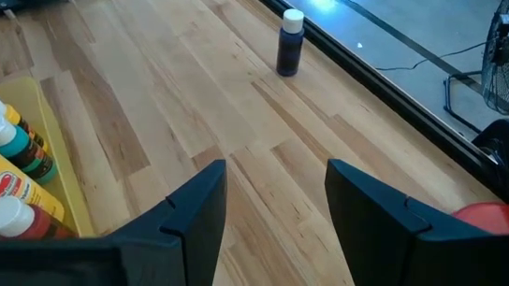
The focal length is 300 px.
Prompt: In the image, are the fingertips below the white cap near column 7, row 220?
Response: no

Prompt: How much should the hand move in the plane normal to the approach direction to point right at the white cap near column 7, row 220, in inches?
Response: 8 left and 4 down

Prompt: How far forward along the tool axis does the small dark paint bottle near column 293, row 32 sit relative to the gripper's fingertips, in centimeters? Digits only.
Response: 33

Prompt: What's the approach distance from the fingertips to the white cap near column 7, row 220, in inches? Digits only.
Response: 4

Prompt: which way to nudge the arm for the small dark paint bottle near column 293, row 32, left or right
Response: right

